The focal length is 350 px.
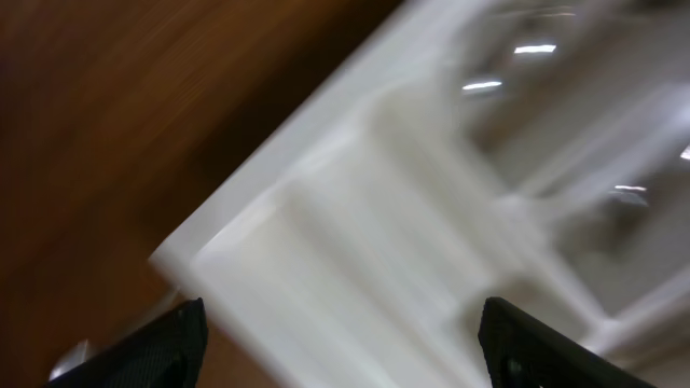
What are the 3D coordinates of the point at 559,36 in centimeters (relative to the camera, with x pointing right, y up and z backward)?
(13.5, 10.1, -22.0)

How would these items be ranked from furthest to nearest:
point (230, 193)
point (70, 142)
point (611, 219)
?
point (70, 142)
point (611, 219)
point (230, 193)

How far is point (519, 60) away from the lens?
22.5 centimetres

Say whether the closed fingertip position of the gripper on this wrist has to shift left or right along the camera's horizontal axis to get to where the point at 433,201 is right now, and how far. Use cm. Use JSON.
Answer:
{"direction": "right", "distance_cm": 6.3}

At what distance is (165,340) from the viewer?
0.246ft

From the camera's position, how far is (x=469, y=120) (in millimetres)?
235

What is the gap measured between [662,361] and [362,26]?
1.044 ft

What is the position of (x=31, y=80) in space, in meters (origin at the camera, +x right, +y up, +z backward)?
(-0.231, 0.084, -0.255)

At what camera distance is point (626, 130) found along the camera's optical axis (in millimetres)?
229

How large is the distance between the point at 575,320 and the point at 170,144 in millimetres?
300

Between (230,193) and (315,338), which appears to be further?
(315,338)

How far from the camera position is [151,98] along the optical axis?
0.250m

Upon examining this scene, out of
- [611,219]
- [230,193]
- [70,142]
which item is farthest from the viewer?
[70,142]

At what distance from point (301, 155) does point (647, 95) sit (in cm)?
22.5

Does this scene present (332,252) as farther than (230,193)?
Yes

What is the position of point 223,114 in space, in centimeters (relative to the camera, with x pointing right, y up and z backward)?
(-8.7, 5.7, -24.9)

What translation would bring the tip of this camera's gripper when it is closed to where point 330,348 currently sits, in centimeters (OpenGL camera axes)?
(-1.2, -8.9, -18.3)

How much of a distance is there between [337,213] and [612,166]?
19.0 cm

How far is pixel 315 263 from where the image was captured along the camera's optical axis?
26.5 centimetres

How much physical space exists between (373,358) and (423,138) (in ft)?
0.575

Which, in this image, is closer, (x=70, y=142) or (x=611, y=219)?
(x=611, y=219)

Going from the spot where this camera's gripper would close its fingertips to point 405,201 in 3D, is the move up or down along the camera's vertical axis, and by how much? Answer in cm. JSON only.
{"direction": "up", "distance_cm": 2.9}

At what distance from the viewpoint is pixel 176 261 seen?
0.217m

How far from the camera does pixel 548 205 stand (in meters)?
0.242

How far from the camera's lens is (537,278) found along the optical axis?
0.822ft

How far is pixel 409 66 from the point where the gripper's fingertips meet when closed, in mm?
145

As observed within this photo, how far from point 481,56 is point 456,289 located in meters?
0.164
